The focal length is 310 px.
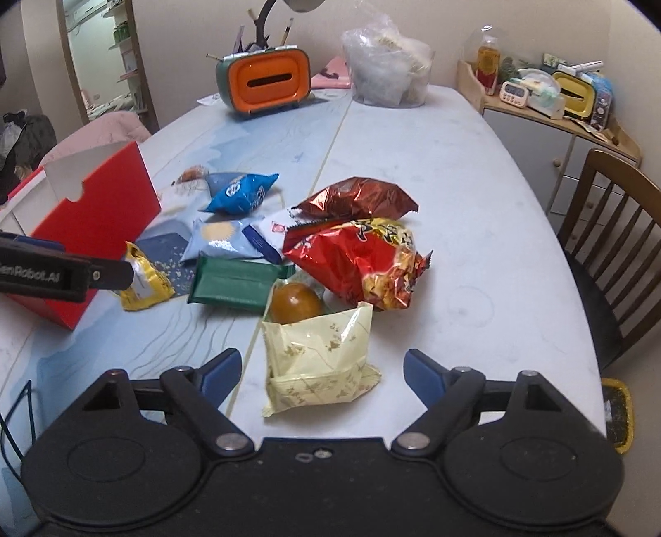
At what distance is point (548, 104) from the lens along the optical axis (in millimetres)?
558

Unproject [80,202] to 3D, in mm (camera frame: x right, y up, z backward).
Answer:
(-247, 80, -231)

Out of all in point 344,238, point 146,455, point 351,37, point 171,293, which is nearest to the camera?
point 146,455

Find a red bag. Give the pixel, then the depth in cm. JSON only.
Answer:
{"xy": [360, 260], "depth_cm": 20.1}

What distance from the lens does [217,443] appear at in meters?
0.05

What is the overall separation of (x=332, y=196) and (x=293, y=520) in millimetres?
274

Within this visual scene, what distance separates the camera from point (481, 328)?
22.3 cm

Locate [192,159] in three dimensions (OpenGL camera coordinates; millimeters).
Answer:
(-231, 214, -473)

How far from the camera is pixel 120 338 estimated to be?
0.764ft

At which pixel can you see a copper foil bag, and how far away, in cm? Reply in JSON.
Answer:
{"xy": [357, 198], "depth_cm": 26.7}

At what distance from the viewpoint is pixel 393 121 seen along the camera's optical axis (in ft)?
1.77

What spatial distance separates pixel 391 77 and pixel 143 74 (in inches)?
103.24

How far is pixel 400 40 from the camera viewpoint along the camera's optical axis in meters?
0.52

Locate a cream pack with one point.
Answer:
[318, 364]

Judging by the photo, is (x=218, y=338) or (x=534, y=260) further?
(x=534, y=260)

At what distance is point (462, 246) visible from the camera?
0.942ft

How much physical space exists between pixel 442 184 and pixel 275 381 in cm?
33.5

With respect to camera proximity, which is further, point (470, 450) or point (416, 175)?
point (416, 175)

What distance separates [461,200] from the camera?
1.119 feet

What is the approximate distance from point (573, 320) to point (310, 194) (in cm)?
32.2
